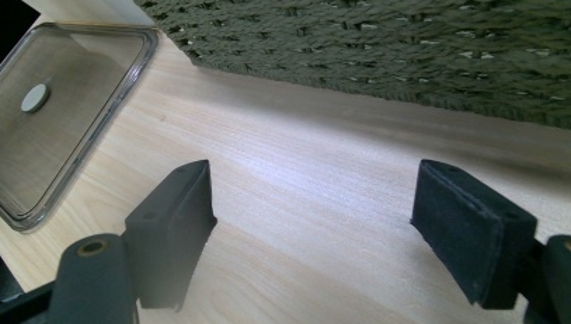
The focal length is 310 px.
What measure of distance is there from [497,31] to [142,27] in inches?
11.92

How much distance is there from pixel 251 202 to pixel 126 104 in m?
0.163

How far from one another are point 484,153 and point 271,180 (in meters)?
0.099

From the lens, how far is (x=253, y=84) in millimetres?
200

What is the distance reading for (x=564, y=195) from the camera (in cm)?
10.9

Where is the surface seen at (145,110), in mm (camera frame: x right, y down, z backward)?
(-111, -41, -241)

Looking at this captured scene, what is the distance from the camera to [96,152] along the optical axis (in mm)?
245

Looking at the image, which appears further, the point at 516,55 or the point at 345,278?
the point at 345,278

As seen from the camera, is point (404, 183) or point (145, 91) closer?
point (404, 183)

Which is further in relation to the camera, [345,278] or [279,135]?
[279,135]

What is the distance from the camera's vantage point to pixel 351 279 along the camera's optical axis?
128 mm

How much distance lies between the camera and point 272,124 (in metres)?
0.180

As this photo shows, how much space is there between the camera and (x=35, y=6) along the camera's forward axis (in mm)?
385

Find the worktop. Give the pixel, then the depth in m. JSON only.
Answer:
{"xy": [305, 166], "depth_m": 0.159}

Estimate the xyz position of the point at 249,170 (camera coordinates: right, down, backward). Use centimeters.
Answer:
(-2.1, 0.5, -17.4)

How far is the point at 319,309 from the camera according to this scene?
129 millimetres

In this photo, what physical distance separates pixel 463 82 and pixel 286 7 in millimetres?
79

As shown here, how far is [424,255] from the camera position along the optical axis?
0.121 m
